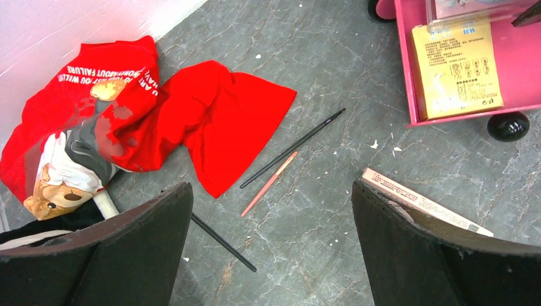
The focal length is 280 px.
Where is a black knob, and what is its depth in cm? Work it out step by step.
Position in the image: (508, 125)
Opposite edges: (506, 113), (509, 141)
Size in the image = sqrt((509 - 506)^2 + (141 - 113)^2) = 28 px
Real size ≈ 2.5 cm
Distance from the camera = focal length * real size / size in the image = 280 * 2.5 / 28 = 25.0 cm
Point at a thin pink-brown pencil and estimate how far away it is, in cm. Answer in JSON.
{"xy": [288, 160], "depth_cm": 33.9}
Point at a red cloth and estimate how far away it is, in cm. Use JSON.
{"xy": [215, 111], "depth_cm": 37.5}
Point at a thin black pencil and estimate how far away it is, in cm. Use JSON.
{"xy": [331, 118], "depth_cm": 33.9}
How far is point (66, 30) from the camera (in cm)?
39.3
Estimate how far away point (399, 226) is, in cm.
9.2
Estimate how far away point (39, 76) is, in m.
0.420
